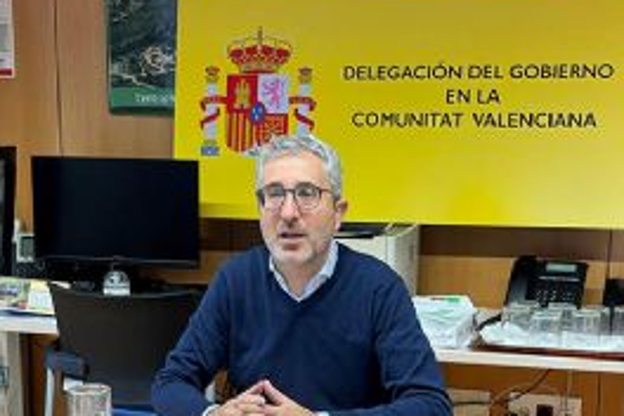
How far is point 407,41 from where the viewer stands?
3553mm

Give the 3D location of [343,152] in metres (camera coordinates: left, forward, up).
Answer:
(-0.11, 3.62, 0.19)

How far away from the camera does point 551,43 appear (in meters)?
3.43

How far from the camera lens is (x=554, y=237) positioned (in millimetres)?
3568

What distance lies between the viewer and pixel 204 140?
3.76 metres

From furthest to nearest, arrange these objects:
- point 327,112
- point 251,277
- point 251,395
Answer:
1. point 327,112
2. point 251,277
3. point 251,395

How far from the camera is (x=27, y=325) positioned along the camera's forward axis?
3412 millimetres

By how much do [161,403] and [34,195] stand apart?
1.71 m

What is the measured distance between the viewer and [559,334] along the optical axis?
10.4 ft

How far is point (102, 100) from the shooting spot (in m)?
3.95

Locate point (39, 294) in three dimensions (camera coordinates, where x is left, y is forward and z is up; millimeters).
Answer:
(952, 3572, -300)

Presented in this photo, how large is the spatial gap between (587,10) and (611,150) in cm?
45

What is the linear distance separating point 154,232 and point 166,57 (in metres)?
0.67

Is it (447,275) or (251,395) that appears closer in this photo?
(251,395)

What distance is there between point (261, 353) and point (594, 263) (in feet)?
5.14

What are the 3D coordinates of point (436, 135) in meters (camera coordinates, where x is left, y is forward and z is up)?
(-0.41, 3.55, 0.24)

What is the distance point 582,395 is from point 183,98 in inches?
68.7

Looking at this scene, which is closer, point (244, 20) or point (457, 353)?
point (457, 353)

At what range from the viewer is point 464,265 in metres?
3.65

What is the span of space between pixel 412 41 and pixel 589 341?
115 cm

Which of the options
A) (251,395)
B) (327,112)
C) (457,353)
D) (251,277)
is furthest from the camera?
(327,112)

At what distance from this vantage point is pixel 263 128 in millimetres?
3701
